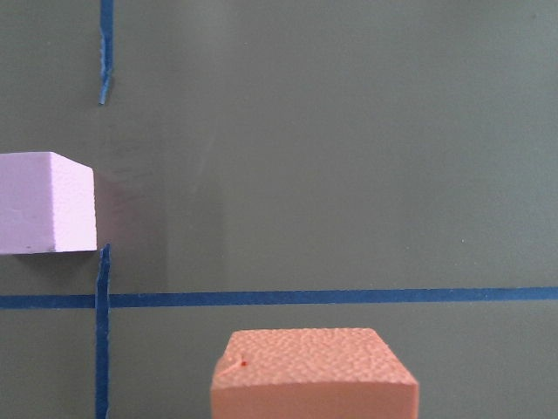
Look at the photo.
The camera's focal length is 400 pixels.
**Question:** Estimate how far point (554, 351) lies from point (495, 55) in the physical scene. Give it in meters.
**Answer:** 0.234

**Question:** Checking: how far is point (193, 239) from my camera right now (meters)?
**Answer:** 0.300

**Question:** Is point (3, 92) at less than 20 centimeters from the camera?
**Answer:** nope

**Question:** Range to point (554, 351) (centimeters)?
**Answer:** 30.7

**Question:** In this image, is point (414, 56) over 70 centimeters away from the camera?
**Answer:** nope

